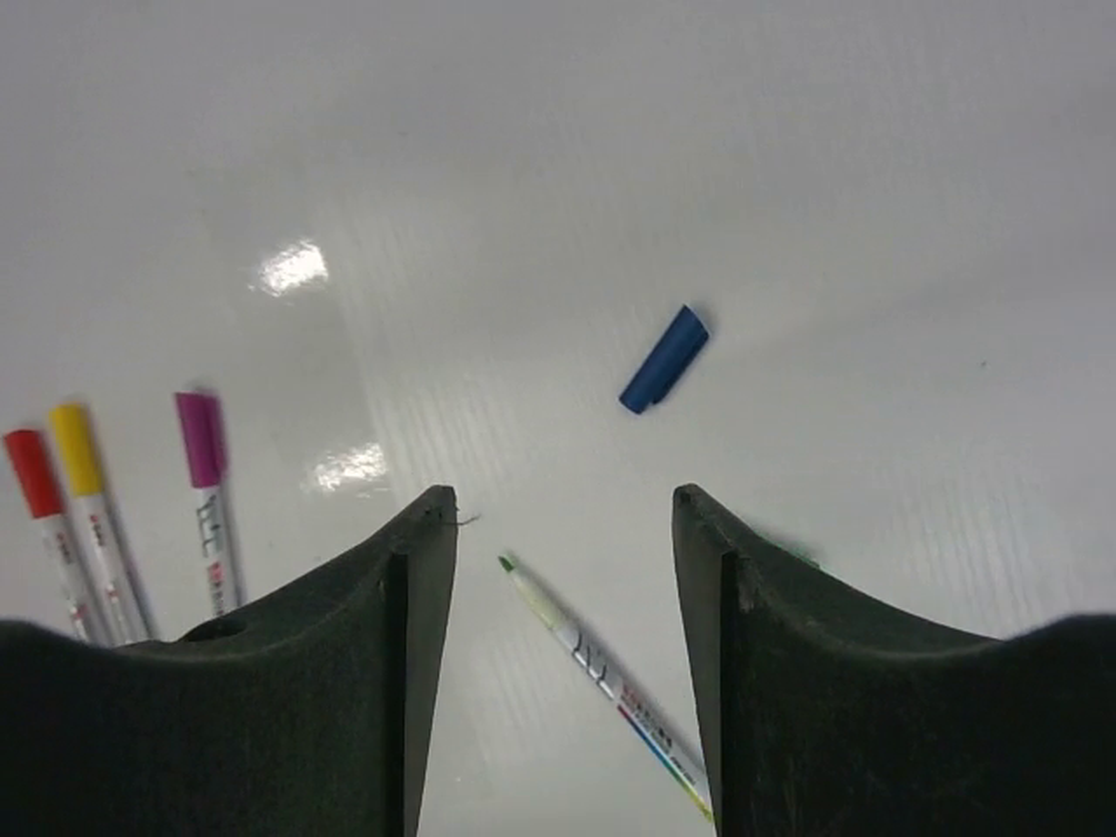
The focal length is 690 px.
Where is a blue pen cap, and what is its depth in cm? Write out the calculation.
Pixel: (684, 339)
Edge pixels: (631, 411), (699, 317)
Size in pixels = √((699 - 631)² + (411 - 317)²) = 116 px
Actual size ≈ 4.1 cm
Depth = focal length · actual size / size in pixels = 690 · 4.1 / 116 = 24.4 cm
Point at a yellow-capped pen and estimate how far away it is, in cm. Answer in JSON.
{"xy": [67, 417], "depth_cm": 30.6}
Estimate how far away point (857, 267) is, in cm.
23.5
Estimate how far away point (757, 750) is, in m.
0.083
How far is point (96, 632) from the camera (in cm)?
32.3
